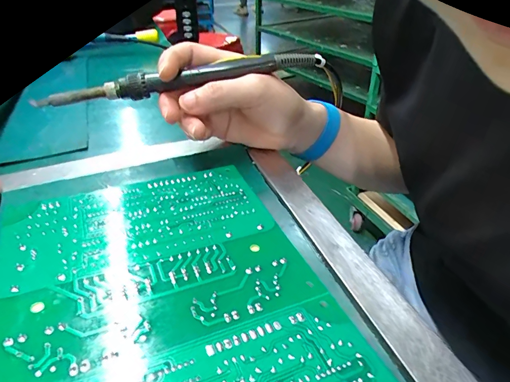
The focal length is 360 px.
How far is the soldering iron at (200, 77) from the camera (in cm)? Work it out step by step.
Opposite edges: (29, 103), (340, 101)
Physical span across the view ≈ 23.8 cm
Span in the image = sqrt((340 - 29)^2 + (103 - 101)^2) = 311 px
Distance from the camera = focal length * physical span / span in the image = 360 * 23.8 / 311 = 27.5 cm
